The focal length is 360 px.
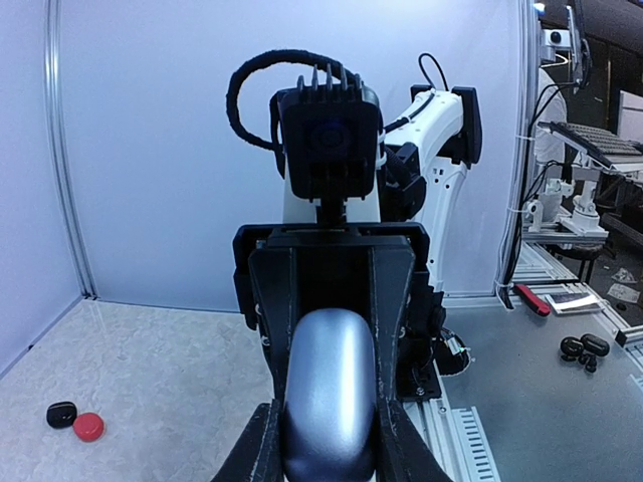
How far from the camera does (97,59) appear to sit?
0.597m

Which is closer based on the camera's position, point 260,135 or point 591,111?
point 260,135

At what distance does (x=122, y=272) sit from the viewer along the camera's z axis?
0.787m

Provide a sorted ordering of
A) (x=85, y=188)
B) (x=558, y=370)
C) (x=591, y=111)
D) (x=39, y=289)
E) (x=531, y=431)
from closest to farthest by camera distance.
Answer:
(x=531, y=431)
(x=558, y=370)
(x=39, y=289)
(x=85, y=188)
(x=591, y=111)

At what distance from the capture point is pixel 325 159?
0.132 metres

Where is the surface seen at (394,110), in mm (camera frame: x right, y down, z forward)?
(134, -245, 626)

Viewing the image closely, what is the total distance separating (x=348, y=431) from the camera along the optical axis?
0.260 feet

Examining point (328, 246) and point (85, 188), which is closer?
point (328, 246)

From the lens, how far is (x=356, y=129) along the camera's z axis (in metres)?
0.123

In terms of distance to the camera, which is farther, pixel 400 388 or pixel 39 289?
pixel 39 289

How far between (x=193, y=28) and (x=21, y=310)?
68.9cm

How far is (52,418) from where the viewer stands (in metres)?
0.377

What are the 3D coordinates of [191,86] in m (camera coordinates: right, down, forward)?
(-0.259, -0.305, 0.622)

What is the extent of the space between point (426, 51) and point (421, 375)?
0.568m

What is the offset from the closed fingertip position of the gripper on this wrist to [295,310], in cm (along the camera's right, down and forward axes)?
(-1.2, -2.4, 4.2)

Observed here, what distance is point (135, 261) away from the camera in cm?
77.4

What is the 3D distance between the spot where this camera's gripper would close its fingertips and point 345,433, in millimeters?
17

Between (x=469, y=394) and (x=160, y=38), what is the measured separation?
2.811 ft

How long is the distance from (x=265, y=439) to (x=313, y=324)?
0.039 metres

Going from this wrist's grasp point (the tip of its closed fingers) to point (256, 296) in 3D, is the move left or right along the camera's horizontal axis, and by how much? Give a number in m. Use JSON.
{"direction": "left", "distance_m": 0.029}

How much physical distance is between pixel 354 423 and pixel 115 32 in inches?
32.68

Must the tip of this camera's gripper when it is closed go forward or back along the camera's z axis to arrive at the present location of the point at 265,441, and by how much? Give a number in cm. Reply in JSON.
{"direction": "back", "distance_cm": 2.3}

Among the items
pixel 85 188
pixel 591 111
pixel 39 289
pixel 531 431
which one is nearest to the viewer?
pixel 531 431

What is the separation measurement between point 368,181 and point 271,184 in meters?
0.570

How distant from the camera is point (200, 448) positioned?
1.306 ft

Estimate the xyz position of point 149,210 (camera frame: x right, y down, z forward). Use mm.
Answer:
(-386, -70, 723)

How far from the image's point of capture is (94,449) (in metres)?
0.364
